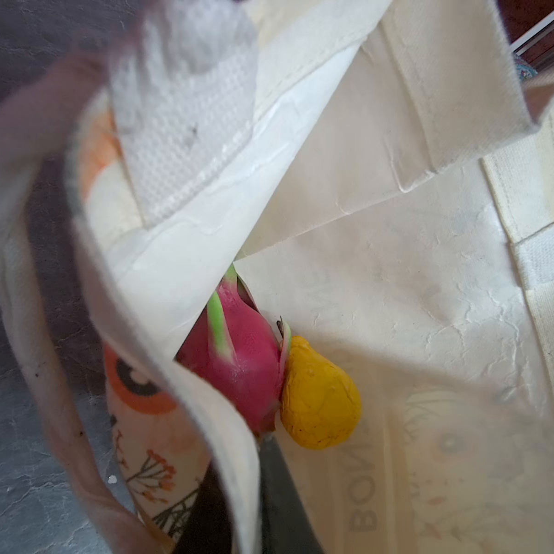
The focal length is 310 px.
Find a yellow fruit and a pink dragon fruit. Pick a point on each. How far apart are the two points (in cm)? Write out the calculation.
Yellow fruit: at (319, 395), depth ≈ 23.7 cm
Pink dragon fruit: at (230, 351), depth ≈ 21.7 cm
Difference in the image plane ≈ 7.6 cm
Depth difference = 23.7 - 21.7 = 2.0 cm
Straight-line distance = √(difference in the image plane² + depth difference²) = √(7.6² + 2.0²) = 7.9 cm
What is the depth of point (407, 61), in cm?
11.0
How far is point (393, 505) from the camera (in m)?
0.240
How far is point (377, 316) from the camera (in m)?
0.268
